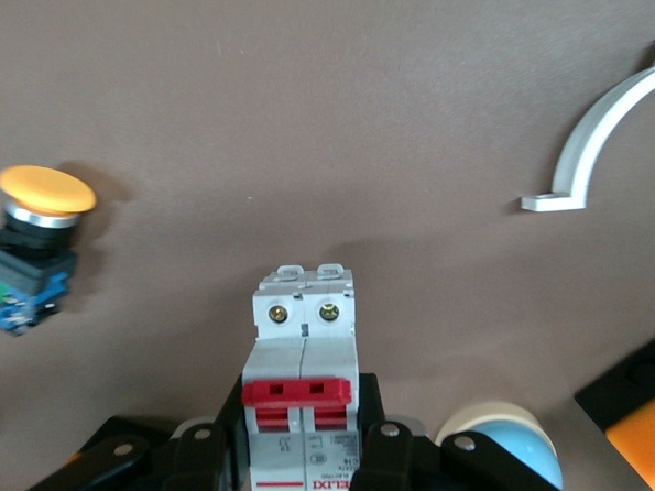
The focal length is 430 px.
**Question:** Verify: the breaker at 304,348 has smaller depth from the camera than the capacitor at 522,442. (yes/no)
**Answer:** yes

